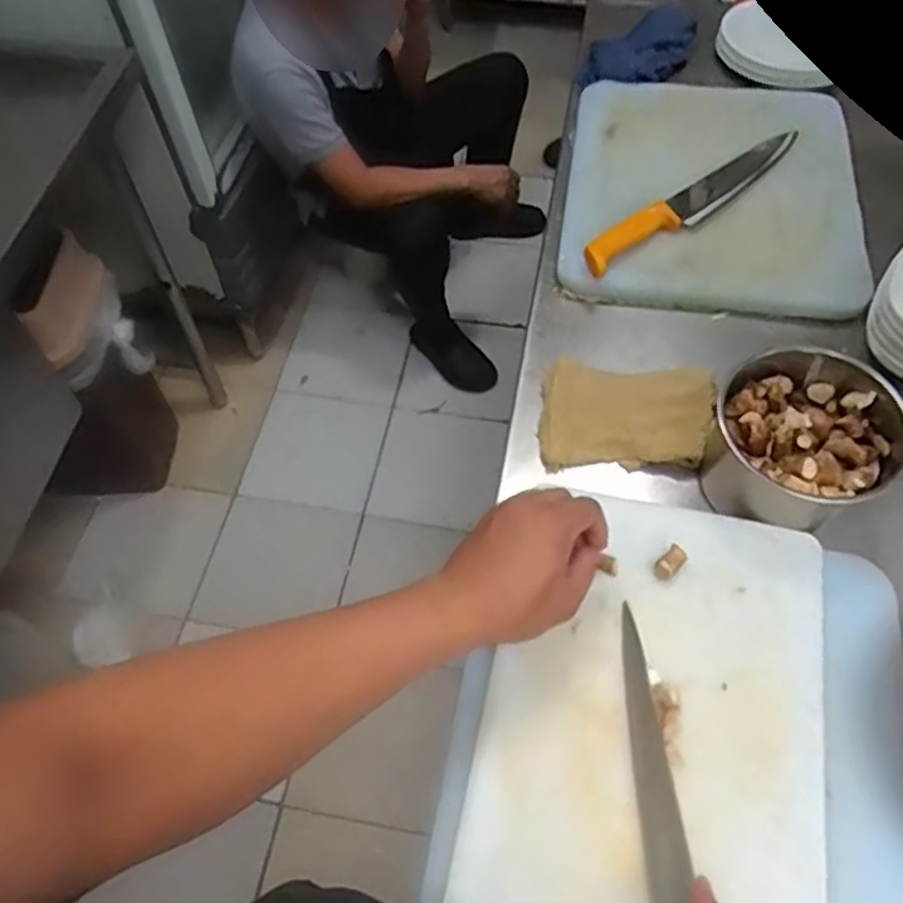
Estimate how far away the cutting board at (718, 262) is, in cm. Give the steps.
Edges: (562, 212), (862, 212)
Actual span ≈ 36.6 cm
Apparent span = 862 - 562 = 300 px
Focal length ≈ 740 px
Depth = focal length × actual span / apparent span = 740 × 36.6 / 300 = 90.3 cm
